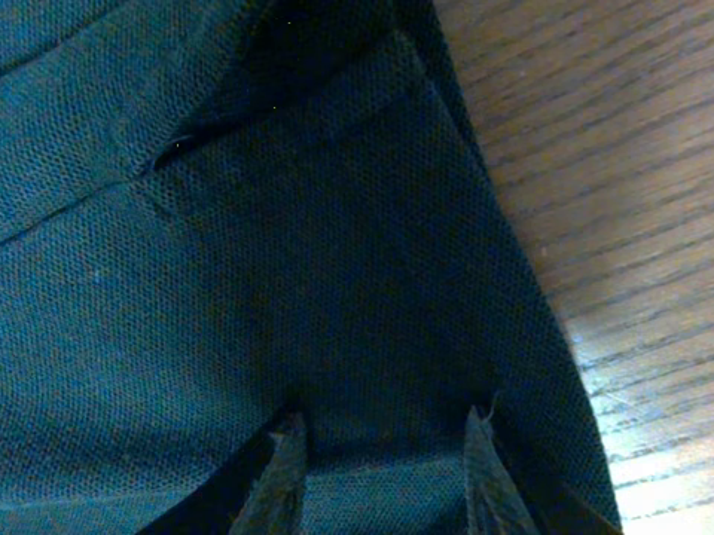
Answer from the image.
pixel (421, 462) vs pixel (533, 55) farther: pixel (421, 462)
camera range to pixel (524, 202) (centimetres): 8.0
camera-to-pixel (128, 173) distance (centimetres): 8.8
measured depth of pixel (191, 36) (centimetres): 7.9
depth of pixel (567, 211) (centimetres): 7.9
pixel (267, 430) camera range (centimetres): 8.0
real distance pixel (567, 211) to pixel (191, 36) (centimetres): 6.8
